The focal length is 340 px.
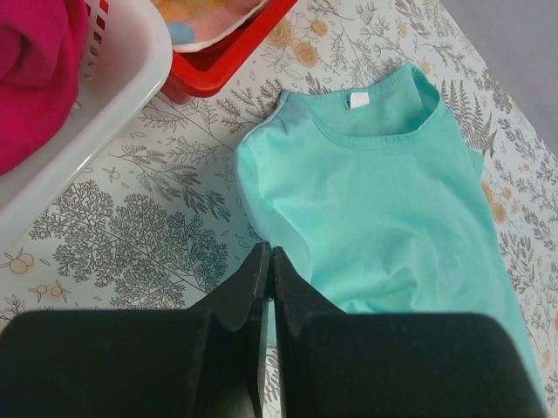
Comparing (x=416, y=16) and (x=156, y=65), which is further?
(x=416, y=16)

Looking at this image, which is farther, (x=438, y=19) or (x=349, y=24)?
(x=438, y=19)

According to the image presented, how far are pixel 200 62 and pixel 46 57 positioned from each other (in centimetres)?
11.9

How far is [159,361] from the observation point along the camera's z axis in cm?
3.0

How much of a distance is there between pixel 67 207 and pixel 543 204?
25.70 inches

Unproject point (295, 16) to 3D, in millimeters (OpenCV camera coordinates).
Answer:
(24, -209, 361)

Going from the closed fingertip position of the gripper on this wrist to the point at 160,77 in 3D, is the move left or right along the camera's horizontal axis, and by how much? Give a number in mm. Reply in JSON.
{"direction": "left", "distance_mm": 61}

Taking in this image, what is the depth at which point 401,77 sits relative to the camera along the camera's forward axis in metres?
0.404

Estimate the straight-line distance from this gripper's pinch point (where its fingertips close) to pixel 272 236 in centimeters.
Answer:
10.4

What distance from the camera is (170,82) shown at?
231 mm

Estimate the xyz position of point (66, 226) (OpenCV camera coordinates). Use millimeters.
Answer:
(-154, 11, 254)

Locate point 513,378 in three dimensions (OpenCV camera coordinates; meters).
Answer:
(0.021, 0.014, 0.029)

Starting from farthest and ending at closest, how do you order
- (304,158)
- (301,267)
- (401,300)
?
(401,300), (304,158), (301,267)

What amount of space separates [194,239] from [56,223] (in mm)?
104

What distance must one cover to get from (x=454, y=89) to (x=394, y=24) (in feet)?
0.410

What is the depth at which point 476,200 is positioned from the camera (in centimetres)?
43.1

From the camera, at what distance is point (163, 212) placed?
286 mm

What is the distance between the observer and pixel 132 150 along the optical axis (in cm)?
27.9

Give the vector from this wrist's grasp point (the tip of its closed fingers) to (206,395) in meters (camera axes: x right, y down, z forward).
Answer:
(-0.005, 0.001, -0.115)

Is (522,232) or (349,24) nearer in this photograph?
(349,24)

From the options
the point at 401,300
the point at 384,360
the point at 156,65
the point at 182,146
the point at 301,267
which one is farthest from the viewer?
the point at 401,300

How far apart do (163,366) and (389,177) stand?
38.0 cm

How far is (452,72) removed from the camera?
18.40 inches

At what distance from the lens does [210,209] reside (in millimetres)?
303

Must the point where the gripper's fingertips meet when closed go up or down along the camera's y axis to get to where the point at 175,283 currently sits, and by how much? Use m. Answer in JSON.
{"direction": "down", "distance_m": 0.042}

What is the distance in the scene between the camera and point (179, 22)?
0.261 metres

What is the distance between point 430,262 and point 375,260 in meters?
0.082
